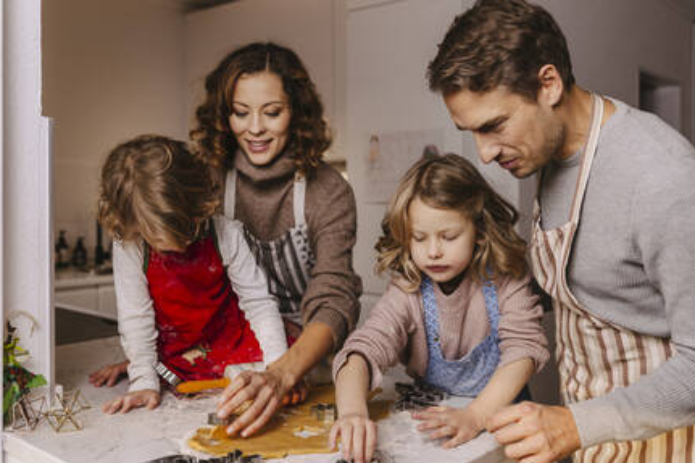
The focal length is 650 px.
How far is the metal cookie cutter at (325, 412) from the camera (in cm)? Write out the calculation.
Edges: (310, 412), (336, 412)
Actual span parallel to the image plane ≈ 4.0 cm
Span in pixels = 336 - 310 = 26 px
Depth = focal length * actual span / span in pixels = 650 * 4.0 / 26 = 100.0 cm
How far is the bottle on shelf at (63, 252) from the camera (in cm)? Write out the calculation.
Edges: (62, 229), (62, 269)
Actual span parallel to the image plane ≈ 20.5 cm
Span in pixels = 269 - 229 = 40 px
Depth = focal length * actual span / span in pixels = 650 * 20.5 / 40 = 333.1 cm
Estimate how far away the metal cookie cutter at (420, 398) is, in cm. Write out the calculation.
Edges: (395, 396), (446, 396)
Actual span parallel to the image plane ≈ 9.0 cm
Span in pixels = 446 - 395 = 51 px
Depth = focal length * actual span / span in pixels = 650 * 9.0 / 51 = 114.7 cm
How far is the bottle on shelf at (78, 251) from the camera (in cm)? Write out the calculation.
Edges: (79, 236), (79, 270)
Actual span parallel to the image plane ≈ 17.6 cm
Span in pixels = 270 - 236 = 34 px
Depth = focal length * actual span / span in pixels = 650 * 17.6 / 34 = 336.5 cm
